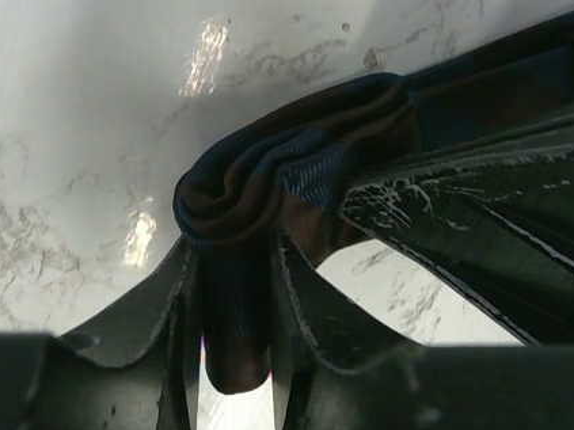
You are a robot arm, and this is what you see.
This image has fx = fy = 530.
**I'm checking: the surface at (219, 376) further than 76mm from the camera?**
Yes.

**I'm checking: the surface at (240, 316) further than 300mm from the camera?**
No.

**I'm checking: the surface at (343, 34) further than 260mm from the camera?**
No.

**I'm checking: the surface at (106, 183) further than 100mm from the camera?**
Yes.

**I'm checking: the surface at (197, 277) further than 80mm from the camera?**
Yes.

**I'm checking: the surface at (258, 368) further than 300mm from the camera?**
No.

